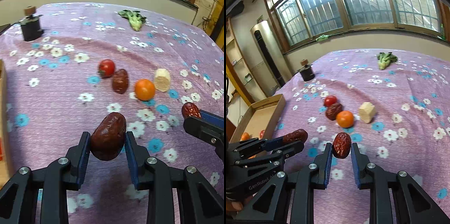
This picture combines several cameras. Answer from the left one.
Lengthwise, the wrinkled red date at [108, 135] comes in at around 1.8 inches.
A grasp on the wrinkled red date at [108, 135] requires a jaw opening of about 1.1 inches.
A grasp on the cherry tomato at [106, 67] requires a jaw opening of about 1.1 inches.
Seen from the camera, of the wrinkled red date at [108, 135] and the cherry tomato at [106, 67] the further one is the cherry tomato.
